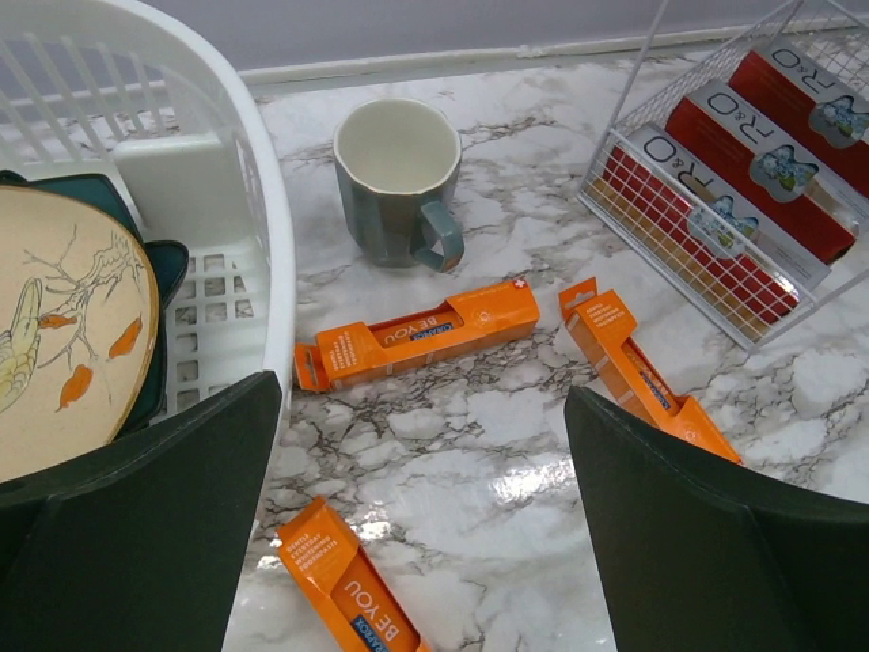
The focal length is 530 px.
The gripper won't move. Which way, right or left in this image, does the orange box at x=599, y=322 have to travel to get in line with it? left
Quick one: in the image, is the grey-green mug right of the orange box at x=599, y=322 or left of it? left
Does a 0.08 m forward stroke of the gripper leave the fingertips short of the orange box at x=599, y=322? yes
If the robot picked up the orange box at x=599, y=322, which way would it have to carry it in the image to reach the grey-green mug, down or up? up
